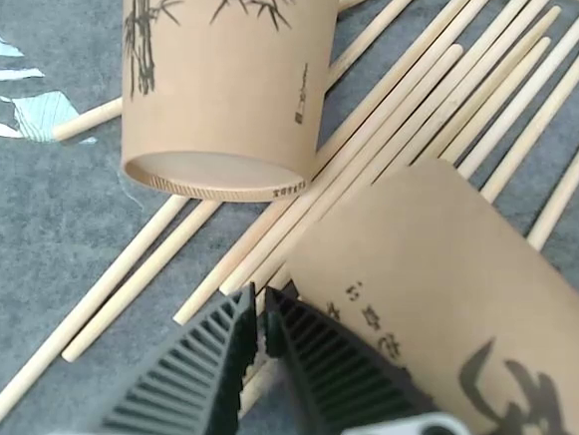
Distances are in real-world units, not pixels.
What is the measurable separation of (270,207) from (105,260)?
0.175 ft

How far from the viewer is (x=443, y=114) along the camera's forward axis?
14.8 cm

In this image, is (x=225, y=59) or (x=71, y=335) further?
(x=71, y=335)

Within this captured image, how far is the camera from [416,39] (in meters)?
0.154

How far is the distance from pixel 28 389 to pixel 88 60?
10.3cm

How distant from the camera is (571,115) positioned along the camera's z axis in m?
0.150

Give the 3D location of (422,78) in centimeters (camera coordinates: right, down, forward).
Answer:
(4.4, -4.6, 15.1)

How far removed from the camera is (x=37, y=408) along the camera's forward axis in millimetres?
132

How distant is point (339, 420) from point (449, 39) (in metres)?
0.128

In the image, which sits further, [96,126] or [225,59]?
[96,126]

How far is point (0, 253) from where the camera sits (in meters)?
0.136

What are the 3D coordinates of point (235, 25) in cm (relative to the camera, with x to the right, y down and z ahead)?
(-1.1, -3.9, 9.2)

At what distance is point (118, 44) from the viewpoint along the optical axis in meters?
0.152

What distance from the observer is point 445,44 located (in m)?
0.152

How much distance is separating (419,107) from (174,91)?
0.088m

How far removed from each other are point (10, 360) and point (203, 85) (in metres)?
0.103

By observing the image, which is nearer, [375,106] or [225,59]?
[225,59]

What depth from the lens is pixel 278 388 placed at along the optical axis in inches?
5.23

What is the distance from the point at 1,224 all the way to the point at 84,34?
67mm

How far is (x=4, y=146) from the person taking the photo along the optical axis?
0.141 metres

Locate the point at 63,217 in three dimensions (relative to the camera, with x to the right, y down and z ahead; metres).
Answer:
(-0.070, 0.000, 0.140)
